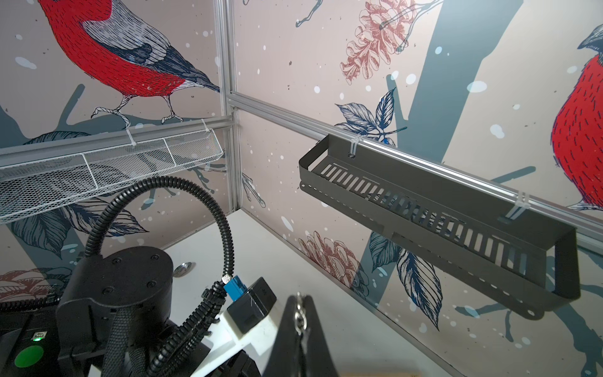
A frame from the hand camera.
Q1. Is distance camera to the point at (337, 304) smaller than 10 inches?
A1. No.

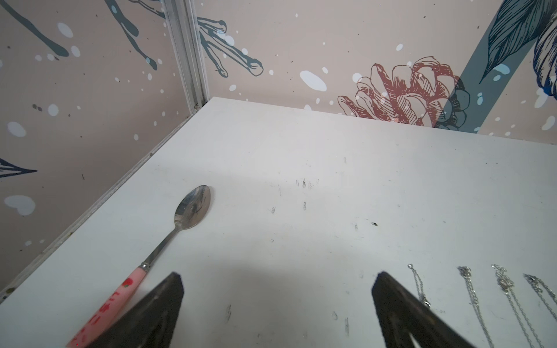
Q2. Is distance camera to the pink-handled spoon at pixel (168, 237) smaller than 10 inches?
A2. Yes.

